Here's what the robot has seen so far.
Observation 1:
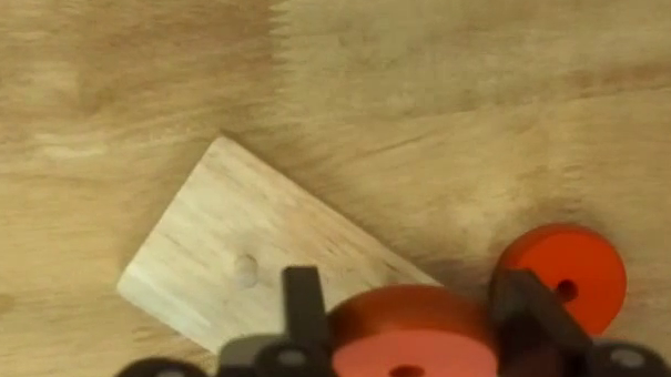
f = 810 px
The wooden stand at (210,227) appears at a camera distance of 23.3 centimetres.
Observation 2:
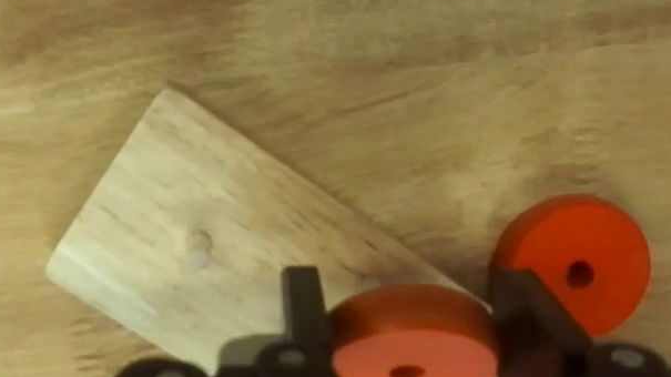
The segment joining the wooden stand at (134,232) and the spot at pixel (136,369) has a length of 8.3 centimetres.
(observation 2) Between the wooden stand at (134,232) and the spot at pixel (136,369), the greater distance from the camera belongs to the wooden stand at (134,232).
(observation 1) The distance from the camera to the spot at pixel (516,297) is 15.7 centimetres.
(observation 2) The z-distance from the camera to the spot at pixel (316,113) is 19.8 centimetres.
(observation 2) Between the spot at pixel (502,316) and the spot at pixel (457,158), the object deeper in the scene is the spot at pixel (457,158).
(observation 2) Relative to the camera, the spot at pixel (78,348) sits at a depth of 20.1 centimetres.
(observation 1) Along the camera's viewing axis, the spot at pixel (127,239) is 23.0 centimetres out.
